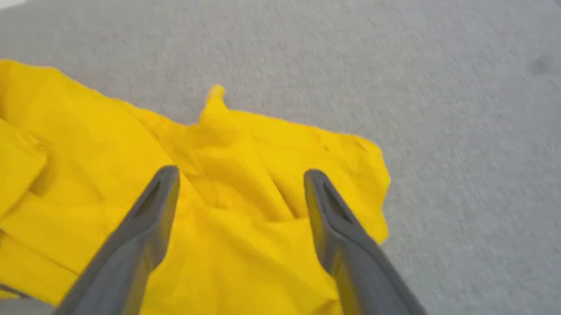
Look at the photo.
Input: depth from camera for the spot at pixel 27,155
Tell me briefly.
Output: Relative to the camera, the spot at pixel 27,155 sits at a depth of 166 mm.
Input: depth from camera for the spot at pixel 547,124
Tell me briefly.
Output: Relative to the camera, the spot at pixel 547,124 sits at a depth of 235 mm.
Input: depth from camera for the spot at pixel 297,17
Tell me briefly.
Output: Relative to the camera, the spot at pixel 297,17 sits at a depth of 266 mm.
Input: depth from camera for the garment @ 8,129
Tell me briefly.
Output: Relative to the camera, the garment @ 8,129 sits at a depth of 168 mm.
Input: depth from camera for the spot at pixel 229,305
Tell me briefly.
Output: Relative to the camera, the spot at pixel 229,305 sits at a depth of 151 mm.
